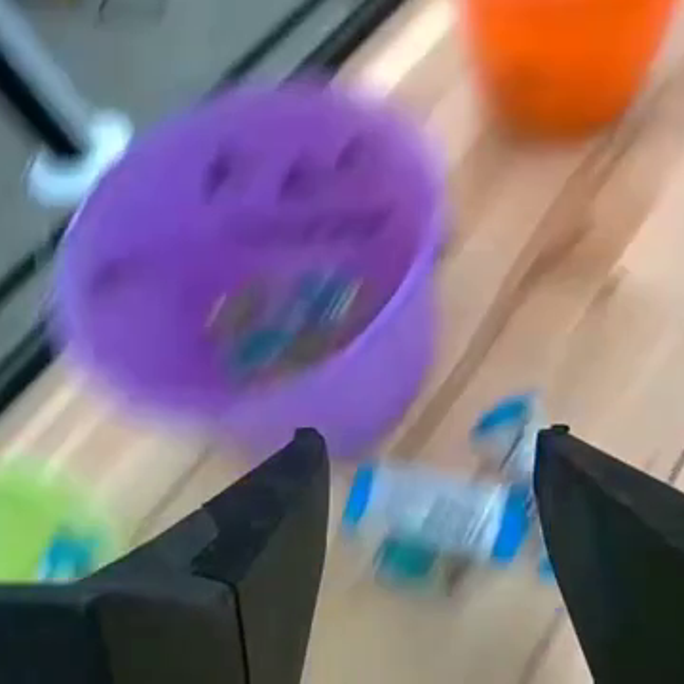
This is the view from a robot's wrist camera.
In image terms, is the needed movement of the purple bucket @ (x=247, y=266) to the left or to the right to align it with the gripper?
Answer:
Right
If the robot picked up the blue-and-white candy, which way would it have to carry it in the image to reach the purple bucket @ (x=247, y=266), down or up?
Answer:
Up
I need the blue-and-white candy at the purple bucket @ (x=247, y=266). Do I move it left or right in the picture?
Answer:
Left
